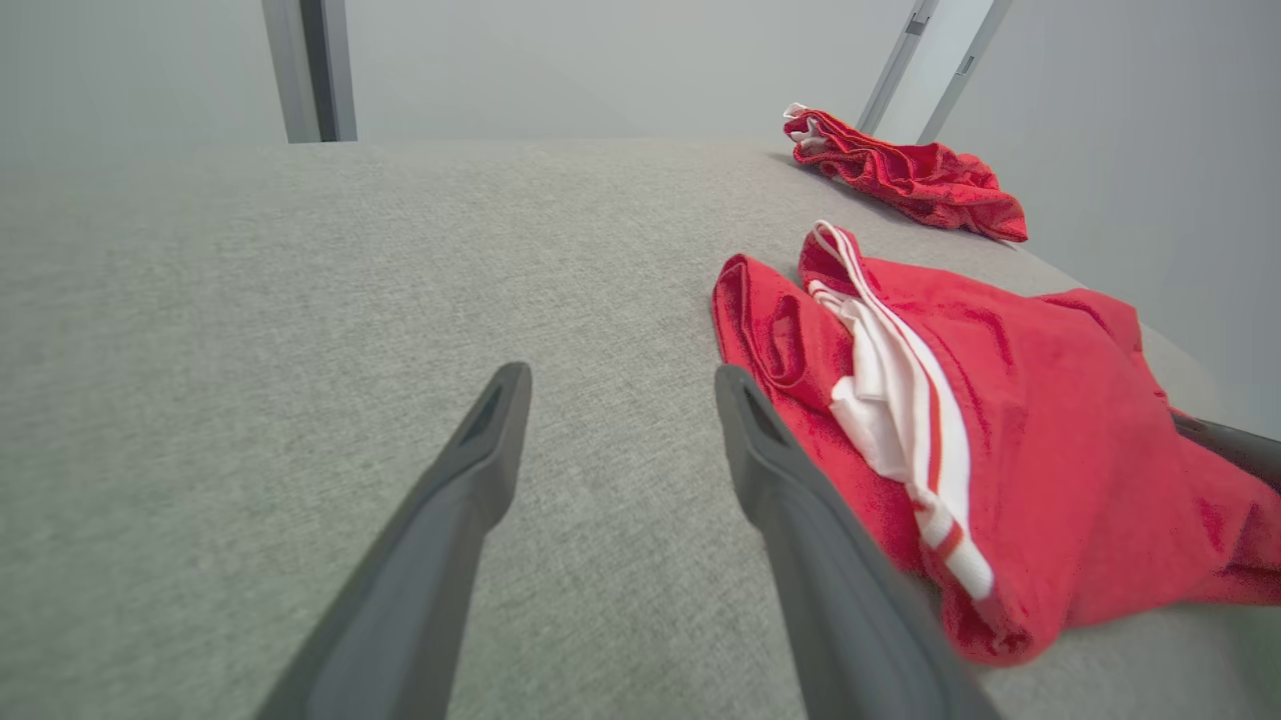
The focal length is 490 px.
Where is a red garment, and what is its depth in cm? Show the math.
Pixel: (936, 183)
Edges: (796, 146), (1020, 208)
Apparent size = sqrt((1020 - 796)^2 + (208 - 146)^2) = 232 px
Physical size: about 18.6 cm
Distance = focal length * physical size / apparent size = 490 * 18.6 / 232 = 39.3 cm
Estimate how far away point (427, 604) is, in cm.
6.1
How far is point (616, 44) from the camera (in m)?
0.656
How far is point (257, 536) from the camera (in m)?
0.107
